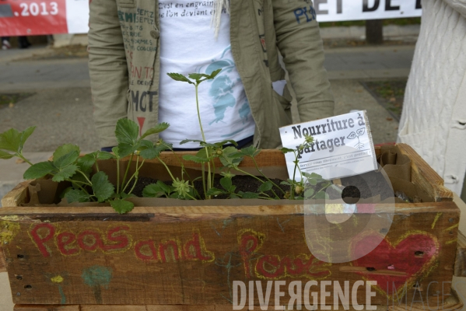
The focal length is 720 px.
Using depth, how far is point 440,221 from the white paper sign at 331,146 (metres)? ~0.29 m
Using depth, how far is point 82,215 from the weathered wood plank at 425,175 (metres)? ~0.62 m
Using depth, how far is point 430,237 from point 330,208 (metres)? ~0.17 m
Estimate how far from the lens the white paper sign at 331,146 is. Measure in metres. ~1.40 m
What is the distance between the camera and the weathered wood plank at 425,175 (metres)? ~1.31 m
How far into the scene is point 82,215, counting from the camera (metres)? ~1.23 m
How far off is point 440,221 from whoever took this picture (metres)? ~1.19 m
